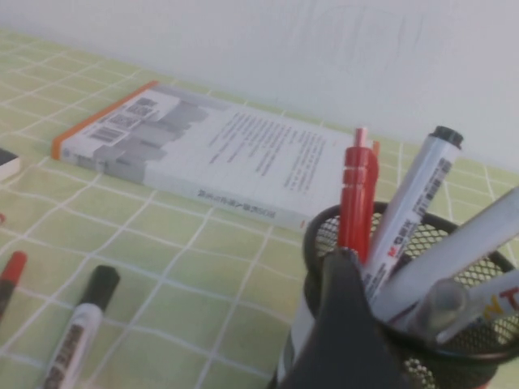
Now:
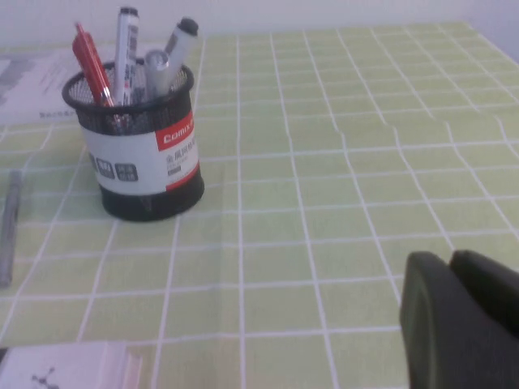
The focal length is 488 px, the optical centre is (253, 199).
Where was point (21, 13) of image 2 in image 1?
[207, 48]
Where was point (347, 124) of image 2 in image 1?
out of view
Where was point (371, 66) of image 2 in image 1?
out of view
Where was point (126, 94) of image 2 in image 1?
[388, 265]
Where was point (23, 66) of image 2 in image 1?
[193, 114]
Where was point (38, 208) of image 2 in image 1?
[166, 369]
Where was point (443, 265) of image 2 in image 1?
on the gripper
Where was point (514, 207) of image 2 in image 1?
out of view
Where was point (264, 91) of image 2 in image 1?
hidden
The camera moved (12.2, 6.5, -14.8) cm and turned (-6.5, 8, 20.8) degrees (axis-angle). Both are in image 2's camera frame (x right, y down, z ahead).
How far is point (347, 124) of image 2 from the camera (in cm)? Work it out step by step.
In image 1: out of view, so can't triangulate
Depth ≈ 47.8 cm
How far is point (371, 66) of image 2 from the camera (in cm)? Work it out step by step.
In image 1: out of view, so can't triangulate
Depth ≈ 59.1 cm
